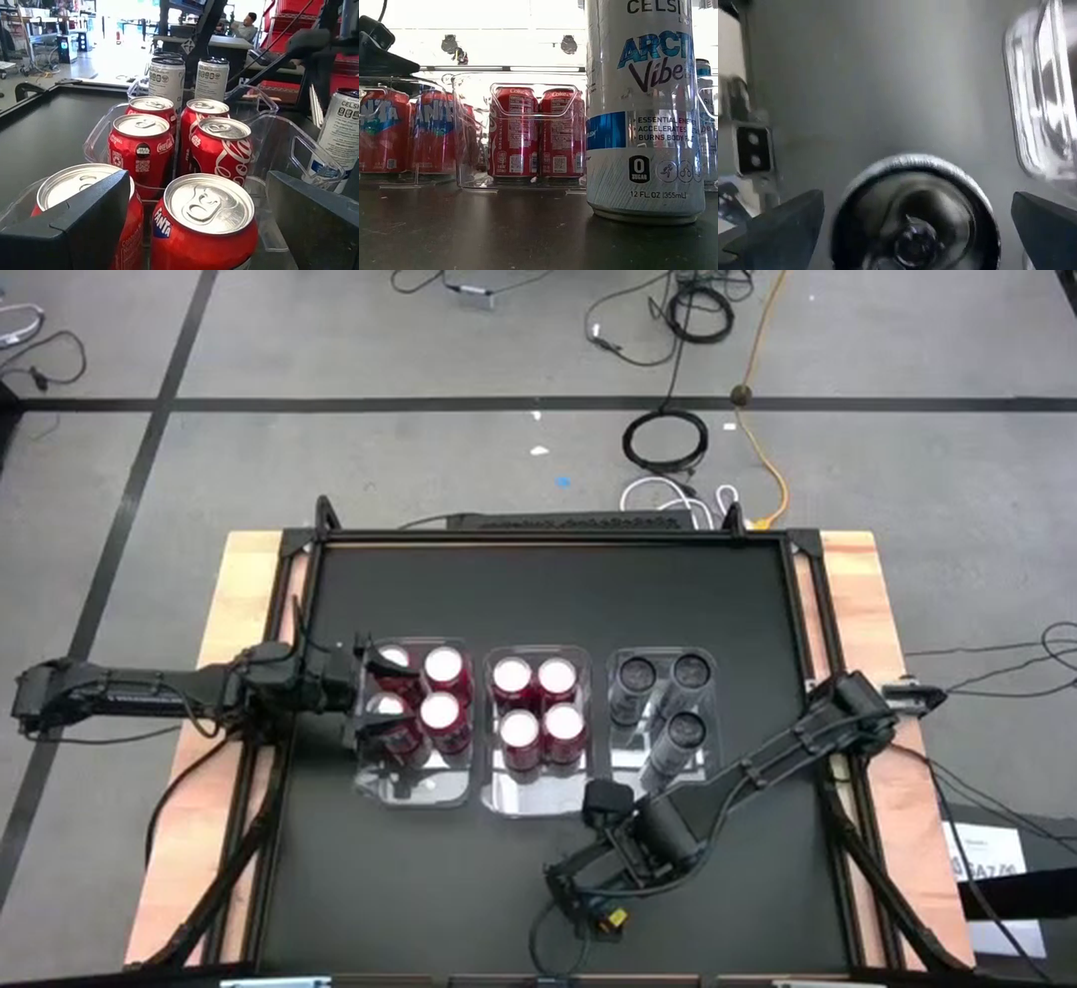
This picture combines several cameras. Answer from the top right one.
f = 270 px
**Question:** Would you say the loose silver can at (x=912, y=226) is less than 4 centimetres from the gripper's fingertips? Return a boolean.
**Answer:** True

